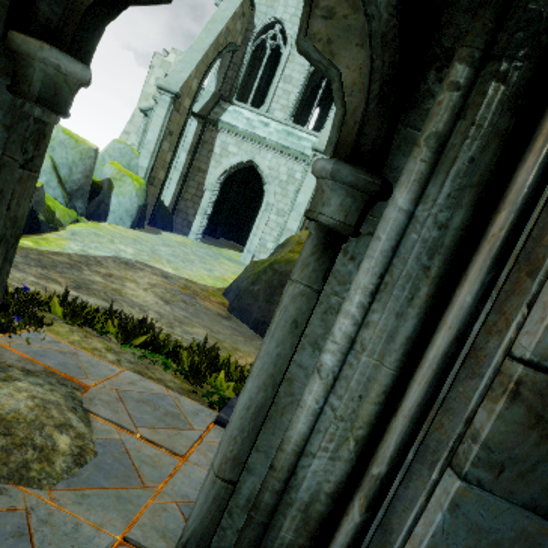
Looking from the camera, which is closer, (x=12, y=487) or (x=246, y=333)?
(x=12, y=487)

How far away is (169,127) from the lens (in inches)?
839

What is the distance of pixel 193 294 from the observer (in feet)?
39.6

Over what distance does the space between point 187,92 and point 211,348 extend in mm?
17521

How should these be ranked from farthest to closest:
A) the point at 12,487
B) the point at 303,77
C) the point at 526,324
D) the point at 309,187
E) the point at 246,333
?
the point at 303,77, the point at 309,187, the point at 246,333, the point at 12,487, the point at 526,324

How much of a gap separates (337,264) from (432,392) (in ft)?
1.70

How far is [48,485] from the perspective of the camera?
2800 mm

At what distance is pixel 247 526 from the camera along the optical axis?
61.0 inches

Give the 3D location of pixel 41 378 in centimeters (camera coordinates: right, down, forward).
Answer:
(-196, 89, 394)

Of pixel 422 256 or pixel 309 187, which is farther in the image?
pixel 309 187

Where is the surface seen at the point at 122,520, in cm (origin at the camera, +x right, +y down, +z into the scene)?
(-93, 151, 278)

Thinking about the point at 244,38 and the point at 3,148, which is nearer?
the point at 3,148

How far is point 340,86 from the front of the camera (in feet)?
5.19

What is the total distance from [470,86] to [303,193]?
61.7ft

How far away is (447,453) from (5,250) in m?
1.68

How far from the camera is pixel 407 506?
1.26 metres

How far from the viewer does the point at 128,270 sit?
1174cm

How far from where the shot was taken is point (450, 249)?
4.45ft

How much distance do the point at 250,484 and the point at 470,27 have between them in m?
1.58

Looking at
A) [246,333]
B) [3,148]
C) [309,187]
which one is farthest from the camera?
[309,187]

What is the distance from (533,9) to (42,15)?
1501 mm

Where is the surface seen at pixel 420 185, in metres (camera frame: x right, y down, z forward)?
(0.42, -0.25, 1.43)

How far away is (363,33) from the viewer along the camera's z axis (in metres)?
1.57
